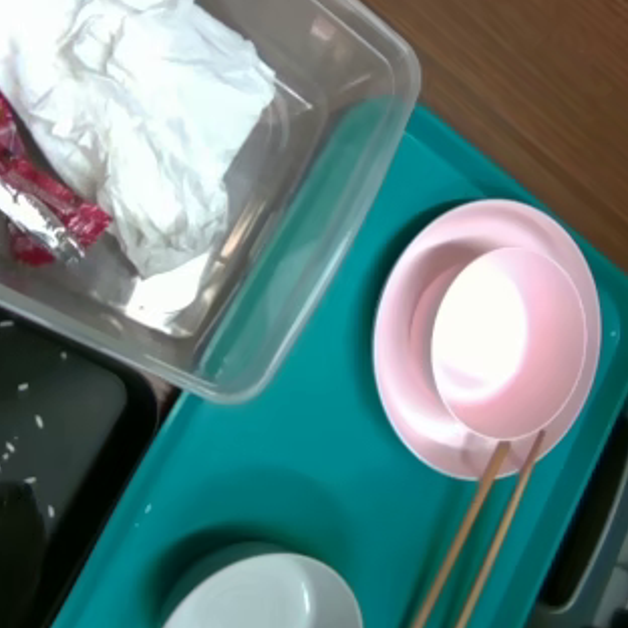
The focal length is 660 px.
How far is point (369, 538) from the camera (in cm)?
42.6
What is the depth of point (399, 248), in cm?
42.4
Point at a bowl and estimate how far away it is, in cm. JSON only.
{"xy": [258, 596], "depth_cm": 38.6}
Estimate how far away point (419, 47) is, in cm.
42.5
